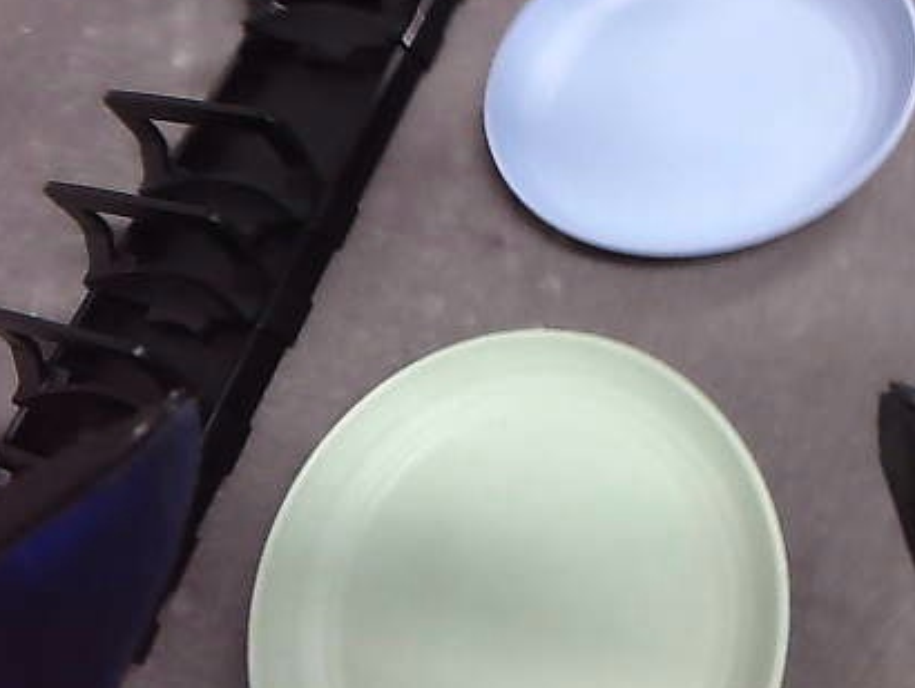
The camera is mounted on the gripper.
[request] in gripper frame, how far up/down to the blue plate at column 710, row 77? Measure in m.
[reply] Down by 0.035 meters.
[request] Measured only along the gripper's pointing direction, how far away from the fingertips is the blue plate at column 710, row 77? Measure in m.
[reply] 0.365 meters.
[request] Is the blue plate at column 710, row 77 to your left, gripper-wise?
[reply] No.
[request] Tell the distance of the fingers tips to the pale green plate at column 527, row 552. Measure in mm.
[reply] 278 millimeters.
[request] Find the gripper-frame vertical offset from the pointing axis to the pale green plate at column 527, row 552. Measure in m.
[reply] Down by 0.186 meters.
